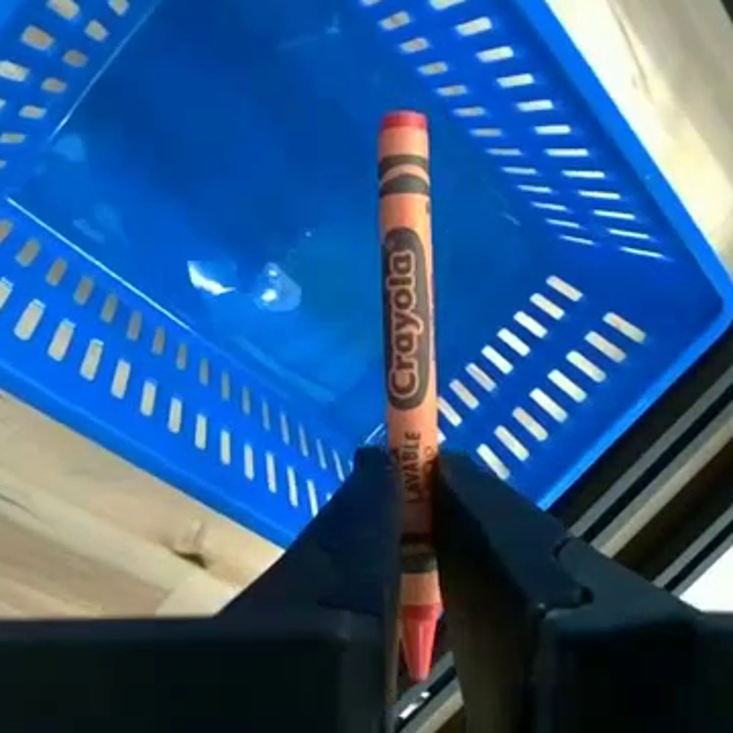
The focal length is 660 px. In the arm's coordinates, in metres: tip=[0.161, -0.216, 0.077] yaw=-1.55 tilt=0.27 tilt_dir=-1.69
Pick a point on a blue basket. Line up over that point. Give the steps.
Blue basket: pixel (27, 306)
Where the gripper would land: (320, 314)
Gap right in the image ≈ -0.067 m
Gap up in the image ≈ 0.019 m
Image right, in the arm's axes = (cos(yaw), sin(yaw)) = (cos(-1.55), sin(-1.55)) = (0.021, -1.000)
Image up, in the arm's axes = (-sin(yaw), cos(yaw)) = (1.000, 0.021)
Move = gap right × image right + gap up × image up = -0.067 × (0.021, -1.000) + 0.019 × (1.000, 0.021) = (0.018, 0.067) m
New position = tip + move = (0.161, -0.216) + (0.018, 0.067) = (0.179, -0.149) m
Distance to move = √(0.018² + 0.067²) = 0.069 m
Lined up before moving (within 0.02 m)? 0.069 ≥ 0.02, so no
